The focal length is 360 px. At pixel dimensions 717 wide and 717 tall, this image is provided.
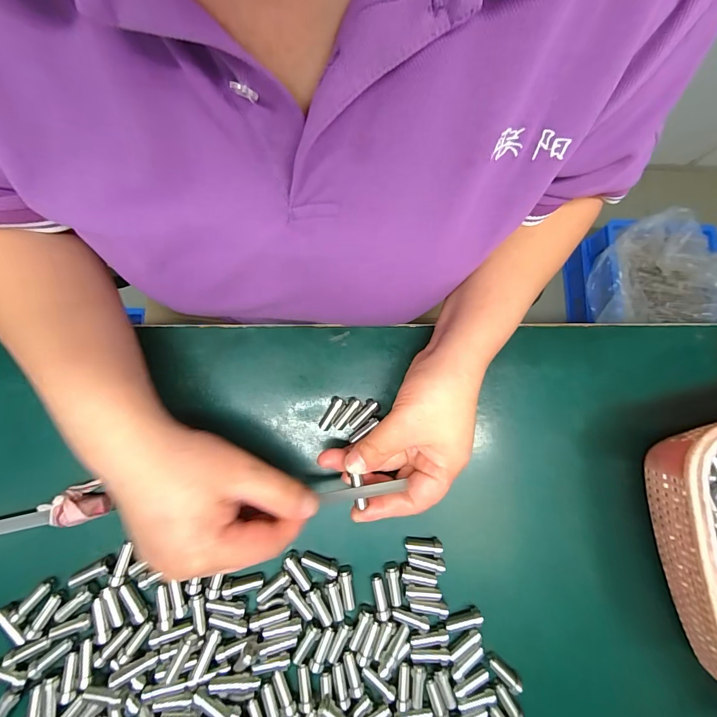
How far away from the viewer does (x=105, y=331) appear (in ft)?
0.771

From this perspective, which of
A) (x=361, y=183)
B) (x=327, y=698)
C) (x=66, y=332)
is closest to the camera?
(x=361, y=183)

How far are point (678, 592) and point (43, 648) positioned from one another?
442mm

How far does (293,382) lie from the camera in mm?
285

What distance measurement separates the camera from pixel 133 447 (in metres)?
0.199

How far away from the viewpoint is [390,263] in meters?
0.231

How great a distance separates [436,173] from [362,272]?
7.7 centimetres

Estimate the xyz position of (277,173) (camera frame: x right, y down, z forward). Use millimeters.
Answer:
(-43, -98, 188)

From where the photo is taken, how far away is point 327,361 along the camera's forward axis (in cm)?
28.9

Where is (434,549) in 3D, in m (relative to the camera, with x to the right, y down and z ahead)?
(0.055, 0.138, 0.268)

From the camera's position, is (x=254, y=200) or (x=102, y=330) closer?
(x=254, y=200)

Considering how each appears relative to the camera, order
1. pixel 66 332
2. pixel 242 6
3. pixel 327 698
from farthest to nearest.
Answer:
pixel 327 698
pixel 66 332
pixel 242 6

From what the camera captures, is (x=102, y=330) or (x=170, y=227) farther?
(x=102, y=330)

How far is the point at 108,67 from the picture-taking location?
14.7 centimetres

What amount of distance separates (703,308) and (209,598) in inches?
47.73

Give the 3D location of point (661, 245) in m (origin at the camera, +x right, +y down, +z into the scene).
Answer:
(0.789, -0.297, 0.900)

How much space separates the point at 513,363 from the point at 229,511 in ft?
0.757

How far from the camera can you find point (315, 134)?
15.8 centimetres

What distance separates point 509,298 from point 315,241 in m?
0.140

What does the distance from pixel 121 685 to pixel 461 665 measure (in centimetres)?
22.4

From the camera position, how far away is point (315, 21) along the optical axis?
139 mm

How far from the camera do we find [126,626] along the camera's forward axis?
0.258 m
